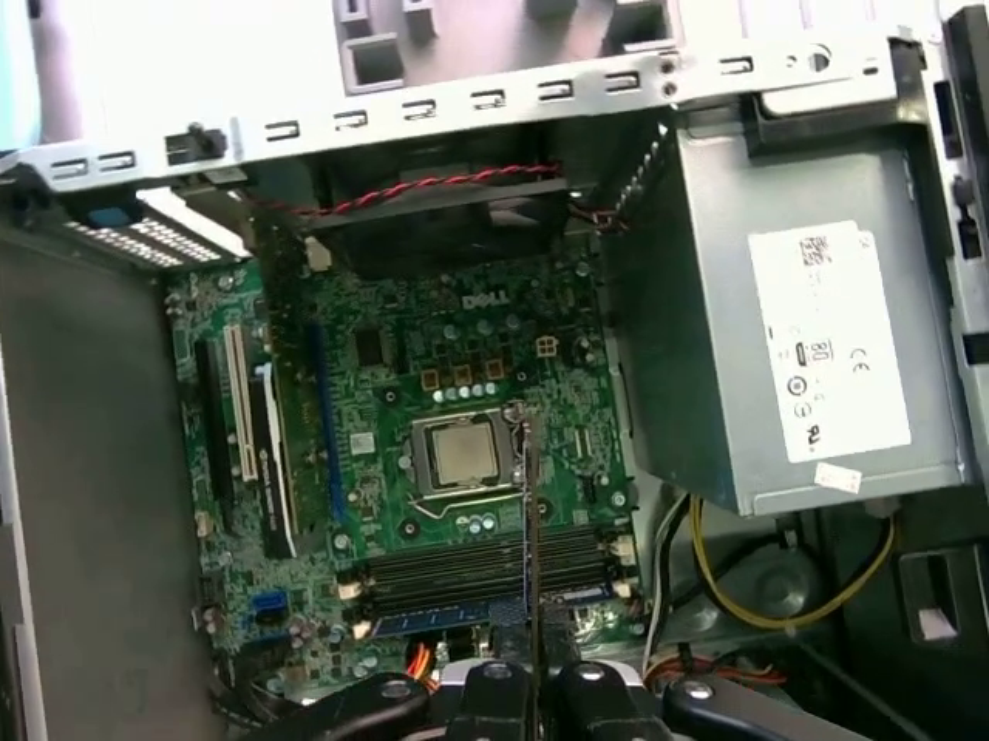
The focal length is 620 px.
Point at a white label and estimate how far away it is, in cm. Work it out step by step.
Location: (819, 278)
Endpoints: (809, 228), (850, 452)
Apparent size = sqrt((850 - 809)^2 + (452 - 228)^2) = 228 px
True size ≈ 7.7 cm
Distance from the camera = focal length * true size / apparent size = 620 * 7.7 / 228 = 20.9 cm
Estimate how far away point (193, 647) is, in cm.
32.4
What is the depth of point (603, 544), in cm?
33.7
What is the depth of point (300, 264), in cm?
33.1
